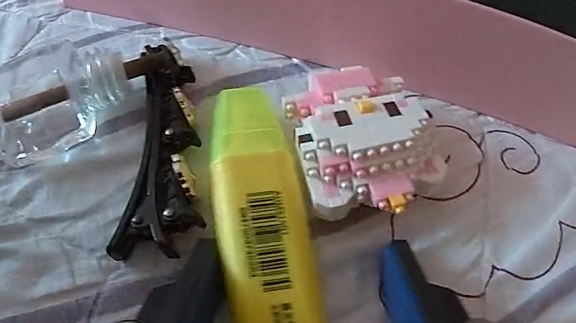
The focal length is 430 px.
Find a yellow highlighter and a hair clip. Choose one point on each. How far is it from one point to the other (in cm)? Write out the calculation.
Yellow highlighter: pixel (271, 225), depth: about 10.9 cm
Hair clip: pixel (160, 157), depth: about 13.1 cm
Offset across the image: about 4.1 cm
Depth offset = 13.1 - 10.9 = 2.2 cm
Distance = sqrt(offset across the image^2 + depth offset^2) = sqrt(4.1^2 + 2.2^2) = 4.7 cm
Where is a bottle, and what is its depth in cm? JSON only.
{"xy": [52, 109], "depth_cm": 14.5}
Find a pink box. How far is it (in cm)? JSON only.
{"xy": [341, 20], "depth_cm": 15.0}
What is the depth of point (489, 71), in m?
0.14
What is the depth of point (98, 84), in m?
0.14
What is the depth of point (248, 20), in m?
0.17
